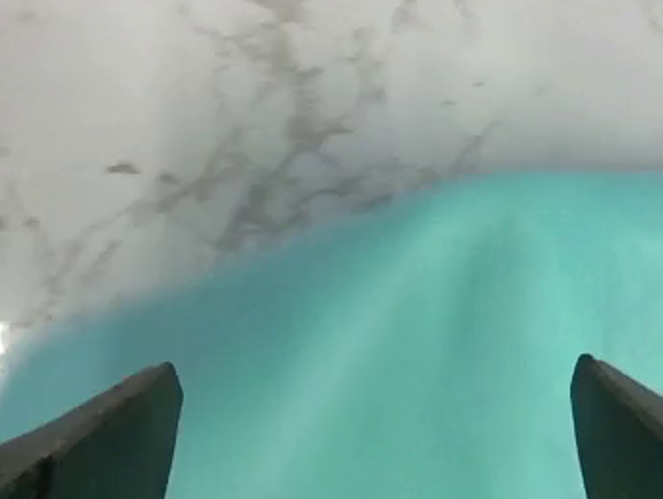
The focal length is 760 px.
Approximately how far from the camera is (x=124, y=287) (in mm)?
362

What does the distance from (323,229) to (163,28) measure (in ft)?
0.41

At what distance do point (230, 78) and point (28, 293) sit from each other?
140mm

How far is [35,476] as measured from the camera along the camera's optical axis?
0.09m

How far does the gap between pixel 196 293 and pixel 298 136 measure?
0.09m

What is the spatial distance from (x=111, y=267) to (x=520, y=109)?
236 mm

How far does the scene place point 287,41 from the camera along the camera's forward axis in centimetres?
39.2

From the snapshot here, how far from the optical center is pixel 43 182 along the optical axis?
35.6 cm

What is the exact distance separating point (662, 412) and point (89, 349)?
0.30 meters

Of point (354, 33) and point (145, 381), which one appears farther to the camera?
point (354, 33)

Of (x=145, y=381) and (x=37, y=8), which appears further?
(x=37, y=8)

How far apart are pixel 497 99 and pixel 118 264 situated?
0.22m

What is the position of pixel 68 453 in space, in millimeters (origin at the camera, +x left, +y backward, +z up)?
(34, -98, -26)

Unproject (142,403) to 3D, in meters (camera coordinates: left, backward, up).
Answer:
(0.031, -0.127, -0.026)

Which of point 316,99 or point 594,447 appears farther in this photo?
point 316,99

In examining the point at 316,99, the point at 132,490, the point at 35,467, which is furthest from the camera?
the point at 316,99

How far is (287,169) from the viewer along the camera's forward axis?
15.24 inches

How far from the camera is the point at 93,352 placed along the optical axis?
1.169ft

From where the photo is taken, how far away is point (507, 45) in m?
0.42

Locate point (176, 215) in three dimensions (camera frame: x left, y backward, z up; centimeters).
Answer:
(7.4, -37.1, 1.6)

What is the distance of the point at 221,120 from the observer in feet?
1.25

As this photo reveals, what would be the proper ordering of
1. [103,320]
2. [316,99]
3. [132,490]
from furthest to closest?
1. [316,99]
2. [103,320]
3. [132,490]

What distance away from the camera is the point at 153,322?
1.194 feet
